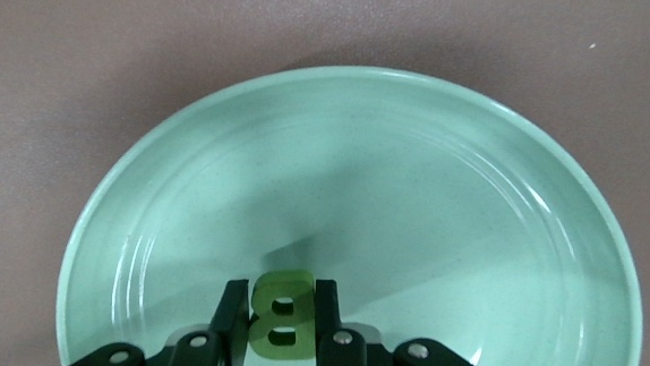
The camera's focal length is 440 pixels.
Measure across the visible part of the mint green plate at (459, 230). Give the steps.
Actual span ≈ 17.6 cm
Edge pixels: (89, 203), (630, 258)
Apparent span = √((630 - 89)² + (258 - 203)²) = 544 px
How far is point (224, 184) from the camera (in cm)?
16.2
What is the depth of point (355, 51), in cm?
15.2
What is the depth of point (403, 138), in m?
0.15
